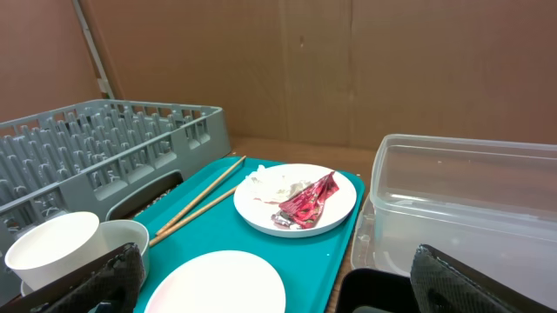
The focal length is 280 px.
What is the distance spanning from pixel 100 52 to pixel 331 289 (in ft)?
3.183

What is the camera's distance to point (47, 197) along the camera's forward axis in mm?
347

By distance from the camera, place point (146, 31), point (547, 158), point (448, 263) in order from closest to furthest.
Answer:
point (448, 263) → point (547, 158) → point (146, 31)

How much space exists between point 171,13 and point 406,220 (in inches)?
27.79

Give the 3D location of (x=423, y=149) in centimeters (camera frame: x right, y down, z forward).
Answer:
(20.6, -0.9, 39.2)

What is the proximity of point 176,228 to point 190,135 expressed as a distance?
20.9cm

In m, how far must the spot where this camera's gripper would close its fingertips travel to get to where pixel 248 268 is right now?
0.202

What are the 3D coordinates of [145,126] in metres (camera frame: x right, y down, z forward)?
(-0.331, -0.073, 0.716)

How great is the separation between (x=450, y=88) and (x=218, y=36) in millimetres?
502

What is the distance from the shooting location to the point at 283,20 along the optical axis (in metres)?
0.579

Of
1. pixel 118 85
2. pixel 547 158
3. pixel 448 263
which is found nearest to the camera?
pixel 448 263

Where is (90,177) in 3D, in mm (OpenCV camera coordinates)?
(-259, 32, 393)

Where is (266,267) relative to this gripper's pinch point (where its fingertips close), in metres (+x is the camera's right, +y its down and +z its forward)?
(-0.009, 0.072, 0.174)

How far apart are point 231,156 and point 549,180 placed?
530 mm

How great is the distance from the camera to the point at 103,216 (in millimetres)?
406

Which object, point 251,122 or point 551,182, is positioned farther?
point 251,122

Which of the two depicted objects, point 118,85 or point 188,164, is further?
point 118,85

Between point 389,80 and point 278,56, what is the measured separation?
0.780 feet

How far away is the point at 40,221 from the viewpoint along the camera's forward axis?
13.41 inches

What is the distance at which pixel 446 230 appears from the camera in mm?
243

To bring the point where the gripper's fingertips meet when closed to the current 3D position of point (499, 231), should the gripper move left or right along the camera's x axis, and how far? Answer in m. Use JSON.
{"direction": "right", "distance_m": 0.180}

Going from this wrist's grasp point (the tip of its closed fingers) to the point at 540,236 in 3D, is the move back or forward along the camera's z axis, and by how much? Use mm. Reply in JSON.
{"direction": "forward", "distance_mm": 120}

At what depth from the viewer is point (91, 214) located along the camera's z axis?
0.296 meters

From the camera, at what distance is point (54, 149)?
668 millimetres

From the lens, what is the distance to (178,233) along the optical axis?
400 millimetres

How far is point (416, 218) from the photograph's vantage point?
0.817 feet
